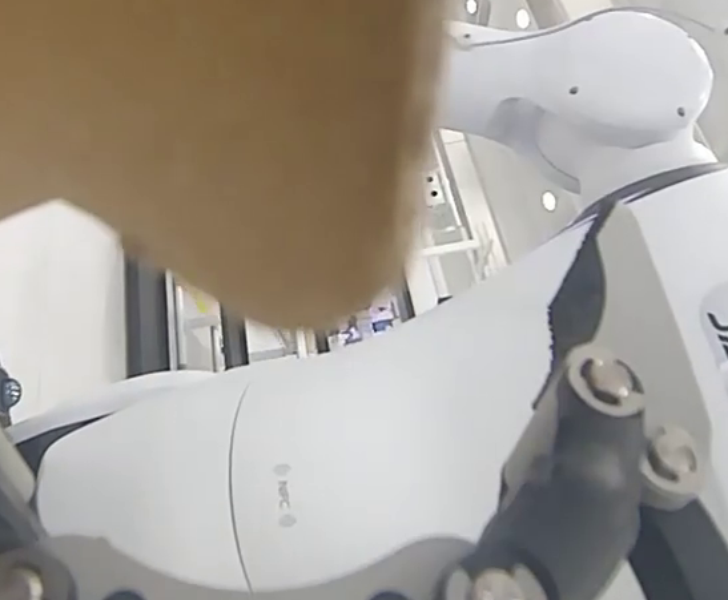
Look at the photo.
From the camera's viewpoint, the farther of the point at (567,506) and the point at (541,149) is the point at (541,149).
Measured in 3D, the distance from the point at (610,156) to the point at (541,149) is 3 inches.
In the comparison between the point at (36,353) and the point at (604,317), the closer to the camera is the point at (604,317).
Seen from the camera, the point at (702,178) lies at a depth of 16 inches.
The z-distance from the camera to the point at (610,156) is 19 inches.
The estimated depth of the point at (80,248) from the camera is 82 inches.
